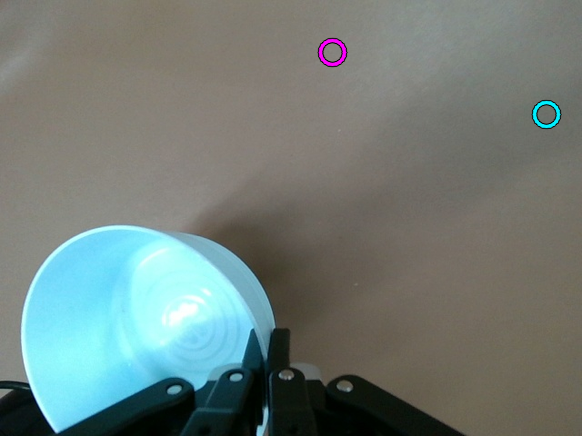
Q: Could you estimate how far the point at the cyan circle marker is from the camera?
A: 33.3 cm
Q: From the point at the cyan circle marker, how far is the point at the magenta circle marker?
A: 21.4 cm
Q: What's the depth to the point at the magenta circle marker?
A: 35.1 cm
